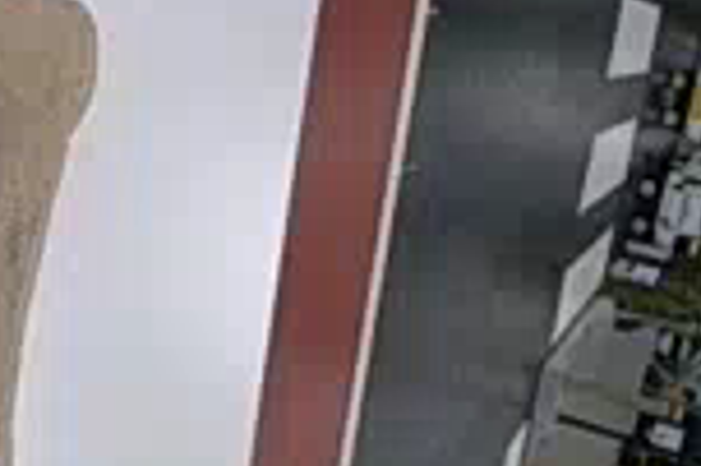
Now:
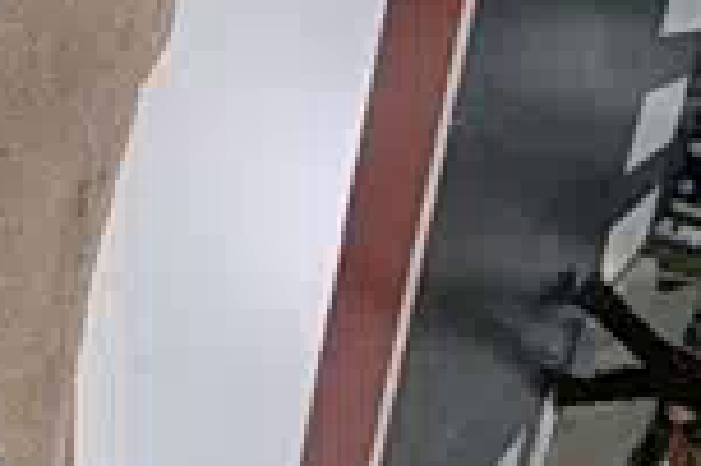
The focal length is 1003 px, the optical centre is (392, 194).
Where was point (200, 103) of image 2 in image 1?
[129, 159]
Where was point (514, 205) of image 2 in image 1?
[468, 250]
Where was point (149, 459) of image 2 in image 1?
out of view
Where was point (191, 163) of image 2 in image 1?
[122, 216]
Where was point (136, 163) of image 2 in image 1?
[66, 218]
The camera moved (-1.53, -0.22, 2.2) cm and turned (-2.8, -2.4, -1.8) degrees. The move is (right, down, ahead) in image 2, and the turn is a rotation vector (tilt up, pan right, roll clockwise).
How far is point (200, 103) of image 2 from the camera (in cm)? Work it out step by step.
Match in image 1: (129, 159)
Lens distortion: small
Without the rotation = (129, 159) rotated by (2.8, 2.4, 1.8) degrees = (175, 103)
Parallax in x = 175 - 200 = -25 px
Pixels from centre = 175 - 392 = -217 px
Depth = (focal length × move right - pixels from centre × move ahead) / parallax = (1003 × (-1.53) - (-217) × 2.2) / (-25) = (-1534.59 - (-477.4)) / (-25) = -1057.19 / (-25) = 42.3 cm
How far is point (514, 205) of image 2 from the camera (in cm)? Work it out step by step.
Match in image 1: (468, 250)
Lens distortion: small
Without the rotation = (468, 250) rotated by (2.8, 2.4, 1.8) degrees = (509, 204)
Parallax in x = 509 - 514 = -5 px, too small to triangulate
Depth by eye ≈ 434.5 cm
